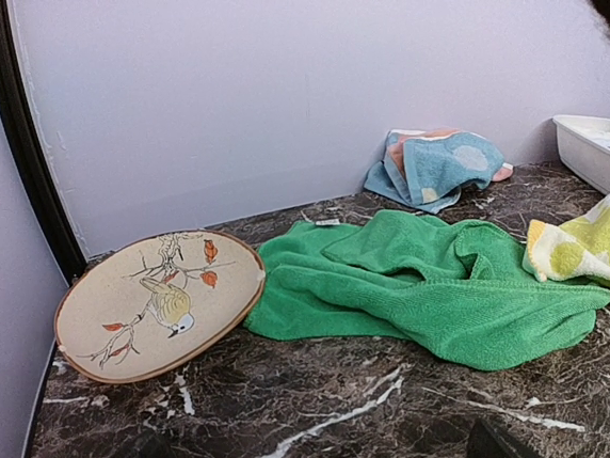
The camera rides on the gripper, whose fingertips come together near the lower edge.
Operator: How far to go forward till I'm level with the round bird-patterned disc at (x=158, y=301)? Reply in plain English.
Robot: About 19.9 centimetres, forward only.
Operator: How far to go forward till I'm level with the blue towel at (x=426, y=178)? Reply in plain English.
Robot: About 34.7 centimetres, forward only.
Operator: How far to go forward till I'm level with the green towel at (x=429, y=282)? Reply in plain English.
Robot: About 14.9 centimetres, forward only.
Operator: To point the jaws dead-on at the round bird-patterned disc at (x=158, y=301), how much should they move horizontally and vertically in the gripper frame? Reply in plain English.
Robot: In gripper coordinates, pointing the fingers straight at the round bird-patterned disc at (x=158, y=301) calls for a shift of 14.0 centimetres to the left and 7.2 centimetres down.
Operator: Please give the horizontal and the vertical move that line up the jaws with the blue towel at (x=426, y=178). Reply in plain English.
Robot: I'd say 12.8 centimetres to the right and 0.6 centimetres up.
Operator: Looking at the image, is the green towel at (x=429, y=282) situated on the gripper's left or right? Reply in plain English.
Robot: Confirmed: right.
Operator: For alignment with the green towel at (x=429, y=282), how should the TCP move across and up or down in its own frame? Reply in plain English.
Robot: The alignment correction needed for the green towel at (x=429, y=282) in the tool frame is 7.6 centimetres to the right and 2.5 centimetres down.
